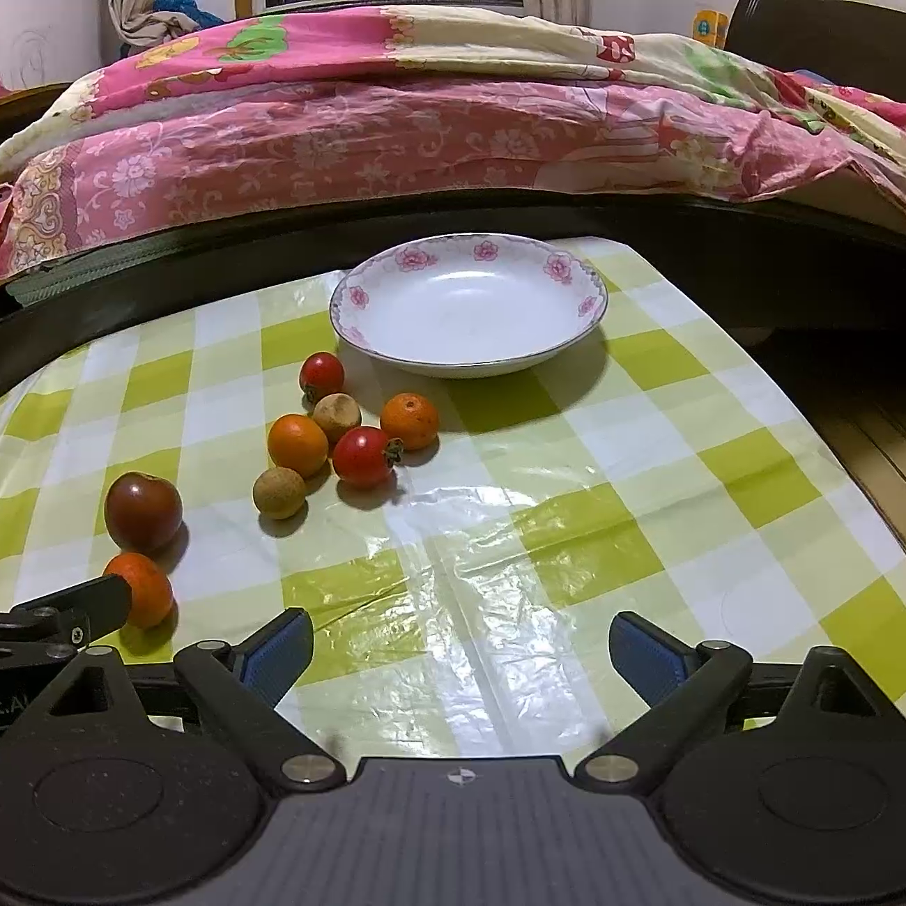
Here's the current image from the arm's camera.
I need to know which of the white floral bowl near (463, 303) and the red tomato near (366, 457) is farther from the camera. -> the white floral bowl
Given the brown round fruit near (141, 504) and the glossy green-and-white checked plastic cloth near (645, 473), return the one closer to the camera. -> the brown round fruit
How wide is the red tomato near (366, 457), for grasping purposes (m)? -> about 0.03 meters
